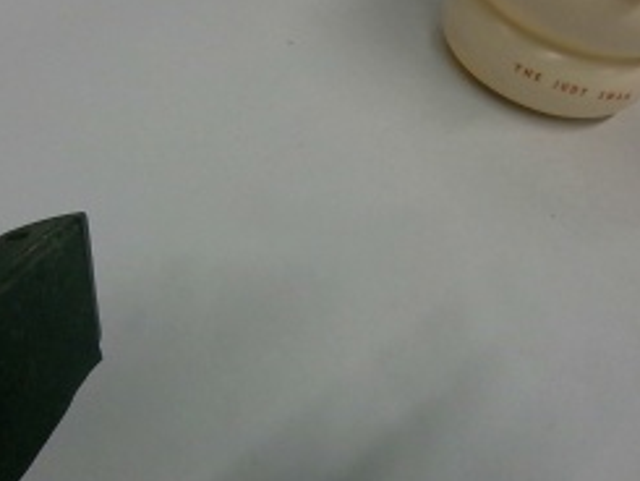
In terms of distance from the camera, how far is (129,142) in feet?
0.643

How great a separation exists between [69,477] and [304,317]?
0.072 m

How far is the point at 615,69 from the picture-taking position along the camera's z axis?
0.739ft

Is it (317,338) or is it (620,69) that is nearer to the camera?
(317,338)

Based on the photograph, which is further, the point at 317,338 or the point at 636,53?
the point at 636,53

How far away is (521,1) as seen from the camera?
0.214 metres

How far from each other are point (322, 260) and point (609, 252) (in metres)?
0.110

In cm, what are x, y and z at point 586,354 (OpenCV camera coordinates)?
(8.4, 3.6, 18.0)

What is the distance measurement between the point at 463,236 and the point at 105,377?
0.406ft

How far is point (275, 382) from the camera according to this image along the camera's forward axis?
0.156 m

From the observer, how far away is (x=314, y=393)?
0.156m

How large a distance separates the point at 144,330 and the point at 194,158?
67mm

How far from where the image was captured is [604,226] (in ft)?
0.710

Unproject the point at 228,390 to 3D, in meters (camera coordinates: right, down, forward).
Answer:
(-0.024, 0.040, 0.152)

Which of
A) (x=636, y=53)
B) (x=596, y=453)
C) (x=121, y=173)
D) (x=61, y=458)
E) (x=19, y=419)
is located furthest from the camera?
(x=636, y=53)

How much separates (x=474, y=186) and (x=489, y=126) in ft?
0.128

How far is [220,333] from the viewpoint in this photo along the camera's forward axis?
161 mm

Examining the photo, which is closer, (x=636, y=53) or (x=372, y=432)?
(x=372, y=432)

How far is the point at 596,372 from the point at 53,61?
22.0 cm

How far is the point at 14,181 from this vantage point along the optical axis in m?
0.177

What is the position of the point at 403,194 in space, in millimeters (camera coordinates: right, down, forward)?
(30, -17, 206)

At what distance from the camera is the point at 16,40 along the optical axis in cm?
21.6

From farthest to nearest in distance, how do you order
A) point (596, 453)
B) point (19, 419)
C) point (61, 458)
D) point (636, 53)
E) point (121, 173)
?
point (636, 53) → point (121, 173) → point (596, 453) → point (61, 458) → point (19, 419)
